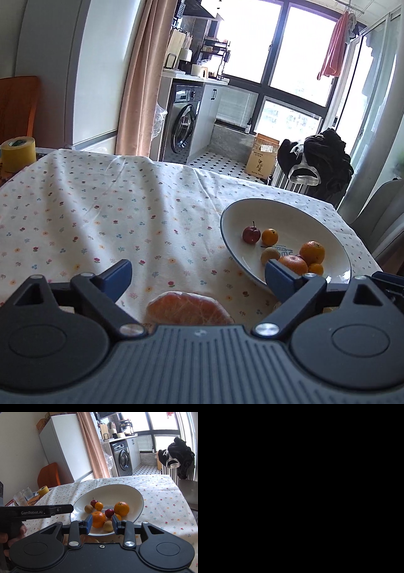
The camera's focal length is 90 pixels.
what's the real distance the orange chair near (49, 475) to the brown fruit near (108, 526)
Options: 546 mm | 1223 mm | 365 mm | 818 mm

1223 mm

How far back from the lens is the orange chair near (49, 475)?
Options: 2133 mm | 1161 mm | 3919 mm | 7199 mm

1161 mm

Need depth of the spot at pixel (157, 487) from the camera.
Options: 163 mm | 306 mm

306 mm

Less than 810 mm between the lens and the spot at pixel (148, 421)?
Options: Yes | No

No

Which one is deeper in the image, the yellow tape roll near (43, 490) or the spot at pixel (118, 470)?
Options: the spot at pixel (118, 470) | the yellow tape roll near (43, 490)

the spot at pixel (118, 470)

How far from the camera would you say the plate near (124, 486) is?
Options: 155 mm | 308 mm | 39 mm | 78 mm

308 mm

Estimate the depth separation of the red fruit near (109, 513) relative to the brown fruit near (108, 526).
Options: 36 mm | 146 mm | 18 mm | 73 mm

36 mm

